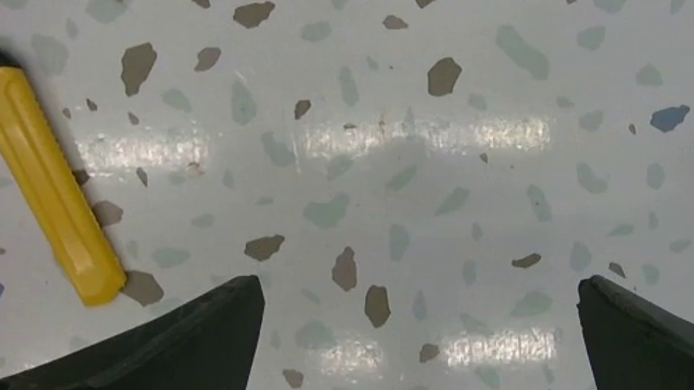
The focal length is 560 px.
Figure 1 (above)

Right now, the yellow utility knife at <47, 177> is 7.6in from the gripper tips.
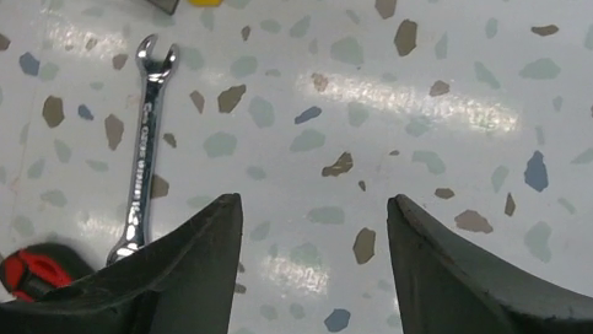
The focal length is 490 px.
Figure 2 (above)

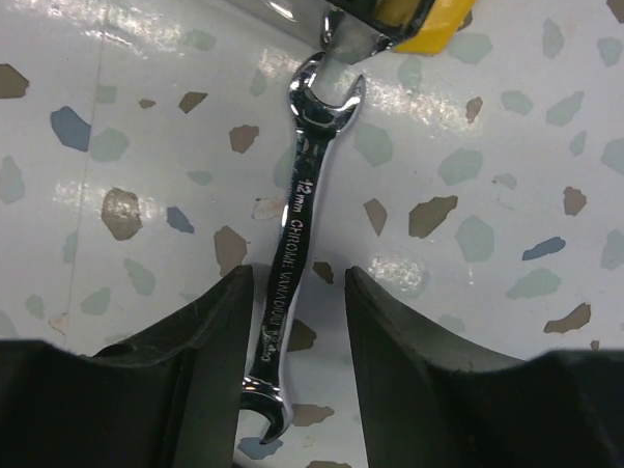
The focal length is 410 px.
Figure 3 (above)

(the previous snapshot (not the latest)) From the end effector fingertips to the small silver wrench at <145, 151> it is 6.6in.
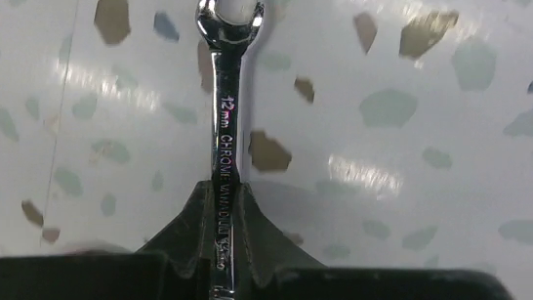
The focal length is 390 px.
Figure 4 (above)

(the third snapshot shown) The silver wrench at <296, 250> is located 0.4in from the end effector's fingertips.
